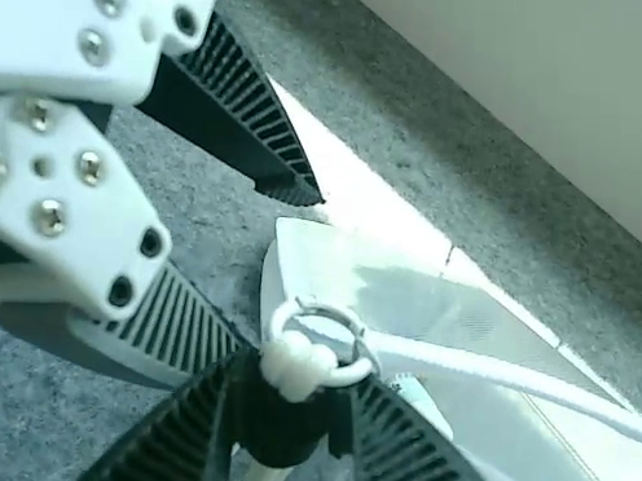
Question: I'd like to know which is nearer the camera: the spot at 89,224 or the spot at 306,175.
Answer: spot at 89,224

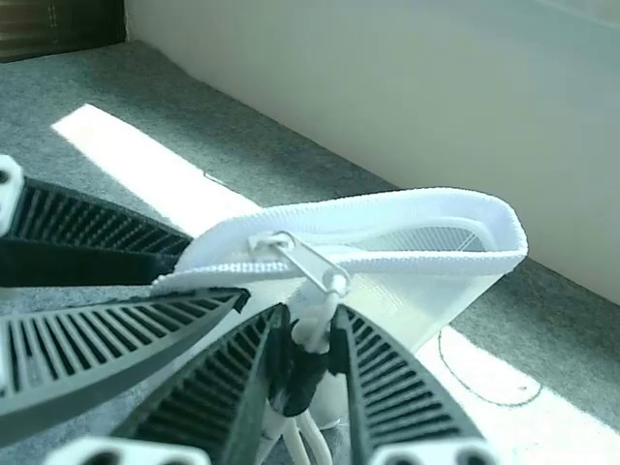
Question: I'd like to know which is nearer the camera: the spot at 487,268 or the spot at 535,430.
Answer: spot at 487,268

